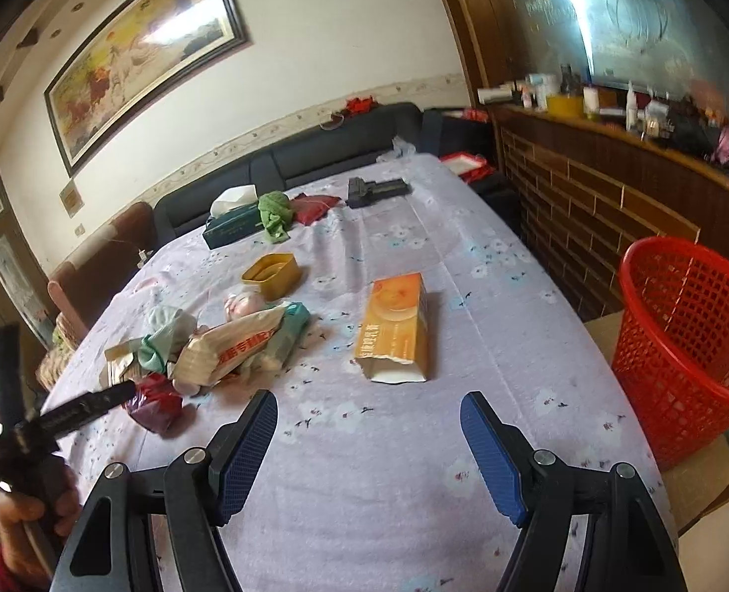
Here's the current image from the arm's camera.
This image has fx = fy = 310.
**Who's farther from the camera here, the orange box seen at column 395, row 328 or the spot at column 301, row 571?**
The orange box seen at column 395, row 328

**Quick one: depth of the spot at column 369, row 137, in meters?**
1.402 m

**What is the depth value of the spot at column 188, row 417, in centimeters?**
24.3 cm

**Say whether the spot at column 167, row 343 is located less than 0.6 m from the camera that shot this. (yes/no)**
Yes

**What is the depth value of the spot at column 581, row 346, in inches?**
7.3 in

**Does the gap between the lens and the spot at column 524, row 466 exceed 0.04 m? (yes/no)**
Yes

